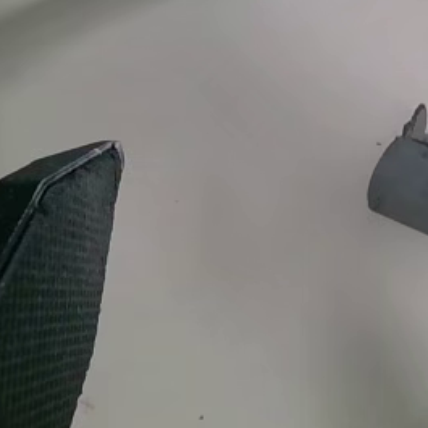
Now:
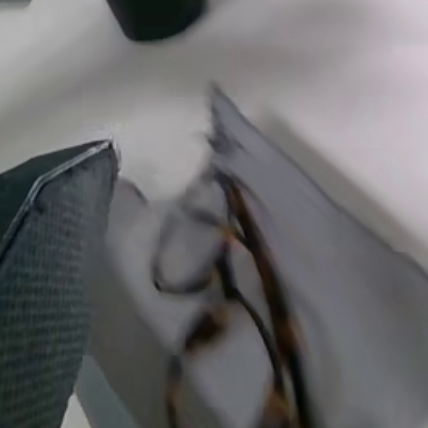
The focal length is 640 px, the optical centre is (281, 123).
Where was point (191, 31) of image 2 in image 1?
out of view
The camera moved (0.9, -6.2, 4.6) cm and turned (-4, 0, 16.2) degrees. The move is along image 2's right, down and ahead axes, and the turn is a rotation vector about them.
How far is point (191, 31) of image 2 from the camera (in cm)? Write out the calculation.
In image 1: out of view, so can't triangulate
Depth by eye ~ 39.9 cm
